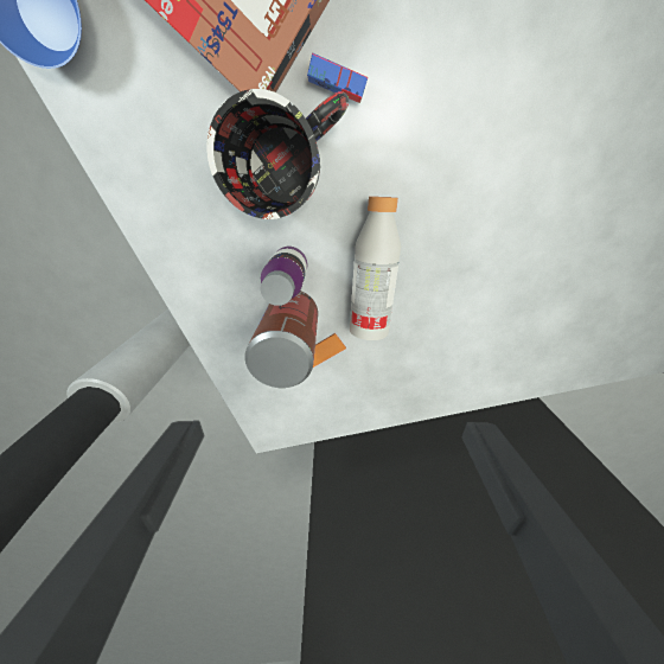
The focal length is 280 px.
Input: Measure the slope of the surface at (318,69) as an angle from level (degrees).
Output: 0°
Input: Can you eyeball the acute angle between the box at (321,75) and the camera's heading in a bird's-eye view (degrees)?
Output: 72°
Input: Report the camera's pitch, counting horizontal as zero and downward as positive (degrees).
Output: 62°
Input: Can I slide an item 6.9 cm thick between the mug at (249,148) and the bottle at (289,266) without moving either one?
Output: no
